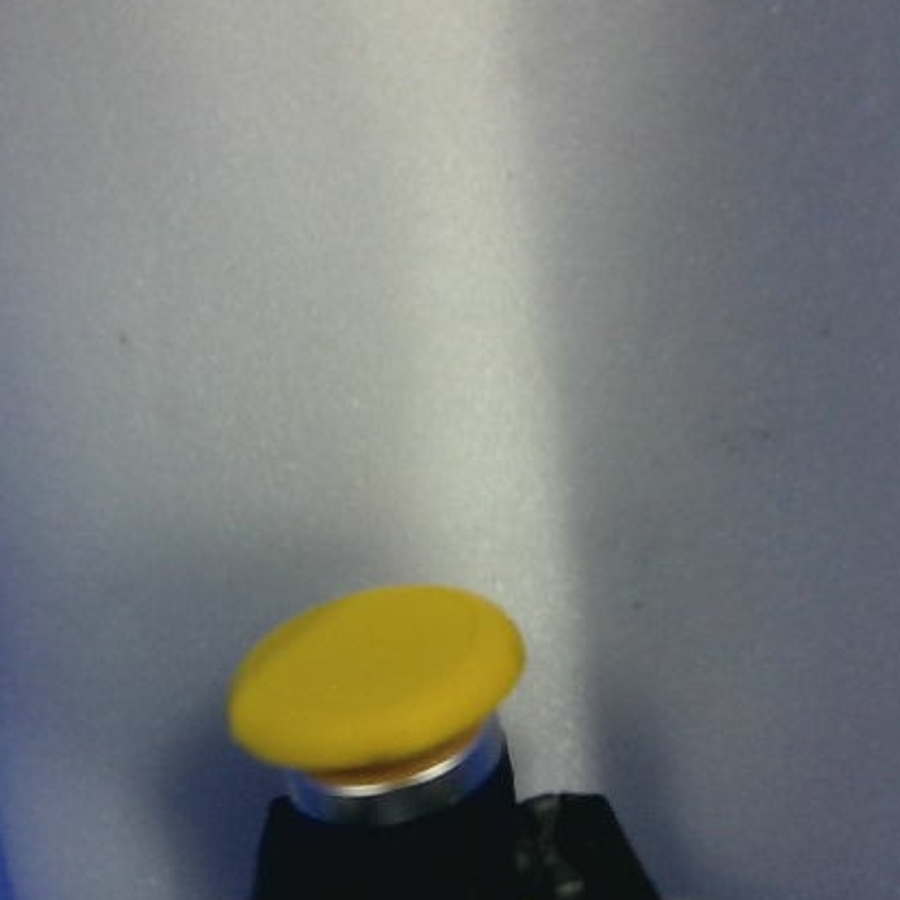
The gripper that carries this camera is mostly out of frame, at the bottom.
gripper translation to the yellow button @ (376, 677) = 1.0 centimetres to the left, 3.6 centimetres up, 2.3 centimetres back
